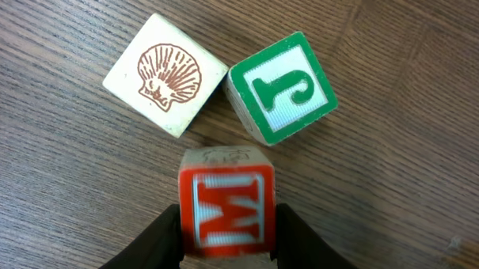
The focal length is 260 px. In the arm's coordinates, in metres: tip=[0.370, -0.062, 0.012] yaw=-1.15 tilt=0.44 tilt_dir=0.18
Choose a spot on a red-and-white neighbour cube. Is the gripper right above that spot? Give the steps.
Red-and-white neighbour cube: at (226, 172)
Spot straight below the gripper: (228, 217)
Error right in the image: about -0.003 m
Error up in the image: about 0.020 m
Image right, in the arm's axes = (cos(yaw), sin(yaw)) = (cos(-1.15), sin(-1.15)) = (0.408, -0.913)
Image up, in the arm's axes = (-sin(yaw), cos(yaw)) = (0.913, 0.408)
Move = error right * image right + error up * image up = -0.003 * (0.408, -0.913) + 0.020 * (0.913, 0.408) = (0.017, 0.011) m
New position = tip + move = (0.370, -0.062) + (0.017, 0.011) = (0.387, -0.051) m
Distance to move = sqrt(0.017^2 + 0.011^2) = 0.02025 m
Lined up (within 0.02 m)? 0.02025 >= 0.02, so no
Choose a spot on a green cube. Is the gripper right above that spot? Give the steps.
Green cube: at (276, 87)
Spot straight below the gripper: (228, 217)
Error right in the image: about 0.015 m
Error up in the image: about 0.047 m
Image right, in the arm's axes = (cos(yaw), sin(yaw)) = (cos(-1.15), sin(-1.15)) = (0.408, -0.913)
Image up, in the arm's axes = (-sin(yaw), cos(yaw)) = (0.913, 0.408)
Move = error right * image right + error up * image up = 0.015 * (0.408, -0.913) + 0.047 * (0.913, 0.408) = (0.049, 0.005) m
New position = tip + move = (0.370, -0.062) + (0.049, 0.005) = (0.419, -0.057) m
Distance to move = sqrt(0.049^2 + 0.005^2) = 0.049 m
Lined up (within 0.02 m)? 0.049 >= 0.02, so no
